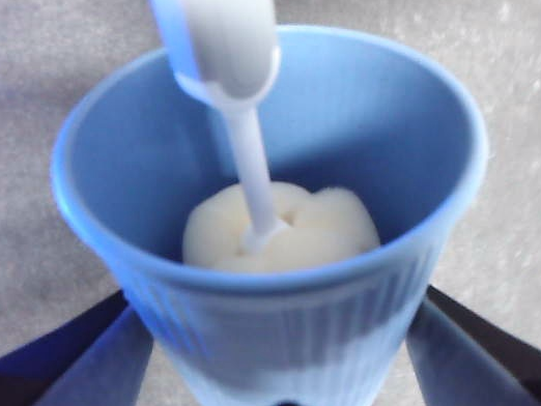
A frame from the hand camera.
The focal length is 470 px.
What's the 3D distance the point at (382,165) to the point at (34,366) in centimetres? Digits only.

8.5

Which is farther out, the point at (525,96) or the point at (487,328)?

point at (525,96)

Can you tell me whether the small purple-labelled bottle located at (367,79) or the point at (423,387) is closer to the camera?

no small purple-labelled bottle in view

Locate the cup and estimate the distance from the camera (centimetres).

(283,330), 6.7 cm

